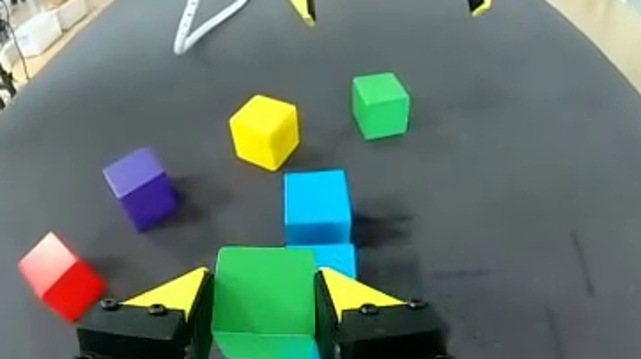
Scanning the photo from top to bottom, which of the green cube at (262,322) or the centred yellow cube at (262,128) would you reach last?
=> the green cube
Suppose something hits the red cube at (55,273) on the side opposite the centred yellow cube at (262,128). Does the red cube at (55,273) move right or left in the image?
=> right
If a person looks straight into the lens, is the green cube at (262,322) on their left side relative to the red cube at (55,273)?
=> yes
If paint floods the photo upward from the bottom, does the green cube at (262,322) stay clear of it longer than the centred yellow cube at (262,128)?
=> no
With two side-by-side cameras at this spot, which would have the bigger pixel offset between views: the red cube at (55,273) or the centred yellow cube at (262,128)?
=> the red cube
